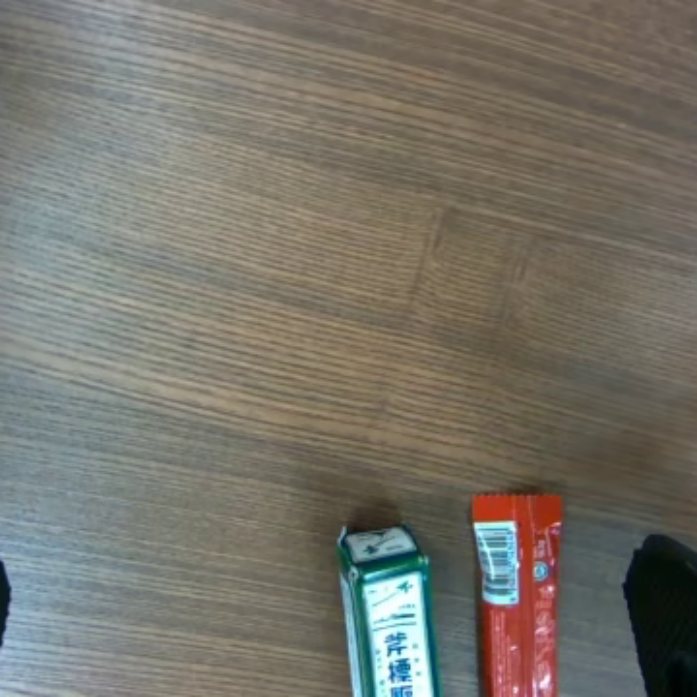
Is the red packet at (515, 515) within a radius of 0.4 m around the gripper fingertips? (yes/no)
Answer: yes
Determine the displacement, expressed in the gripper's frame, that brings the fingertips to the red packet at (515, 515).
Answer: 0.077 m right, 0.095 m down and 0.123 m forward
